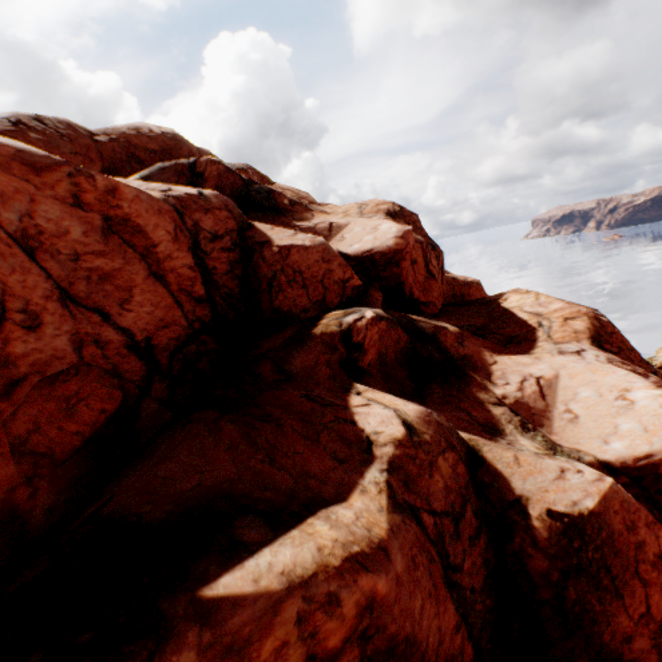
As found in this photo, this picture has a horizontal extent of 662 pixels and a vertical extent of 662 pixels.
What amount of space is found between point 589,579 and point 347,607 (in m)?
8.19

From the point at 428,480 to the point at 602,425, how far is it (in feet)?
28.9

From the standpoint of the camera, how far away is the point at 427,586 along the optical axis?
30.6ft

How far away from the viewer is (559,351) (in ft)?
66.9

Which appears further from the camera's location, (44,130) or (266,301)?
(44,130)

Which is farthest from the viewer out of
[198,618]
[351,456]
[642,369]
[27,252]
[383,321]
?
[642,369]

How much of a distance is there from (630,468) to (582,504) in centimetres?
440

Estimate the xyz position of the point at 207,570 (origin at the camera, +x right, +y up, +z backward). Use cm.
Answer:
(-197, -386, -697)

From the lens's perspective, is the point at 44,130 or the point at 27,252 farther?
the point at 44,130

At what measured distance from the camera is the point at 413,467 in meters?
11.9

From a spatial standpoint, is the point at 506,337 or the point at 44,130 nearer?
the point at 506,337

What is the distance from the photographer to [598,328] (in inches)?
857

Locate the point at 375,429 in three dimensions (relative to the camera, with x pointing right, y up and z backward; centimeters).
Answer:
(134, -294, -1265)

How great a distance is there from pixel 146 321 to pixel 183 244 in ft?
13.4

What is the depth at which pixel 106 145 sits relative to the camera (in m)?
27.3

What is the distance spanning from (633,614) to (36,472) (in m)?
16.2

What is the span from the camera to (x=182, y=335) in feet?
59.4

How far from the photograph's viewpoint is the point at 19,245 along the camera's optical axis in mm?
13089

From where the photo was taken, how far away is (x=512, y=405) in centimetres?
1723

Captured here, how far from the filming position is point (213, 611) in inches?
252

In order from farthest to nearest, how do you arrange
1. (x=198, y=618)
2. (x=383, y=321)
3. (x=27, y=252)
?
(x=383, y=321)
(x=27, y=252)
(x=198, y=618)

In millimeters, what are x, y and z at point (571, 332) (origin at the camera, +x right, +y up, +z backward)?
(12386, -74, -21424)

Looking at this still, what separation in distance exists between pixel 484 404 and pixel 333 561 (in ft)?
36.7
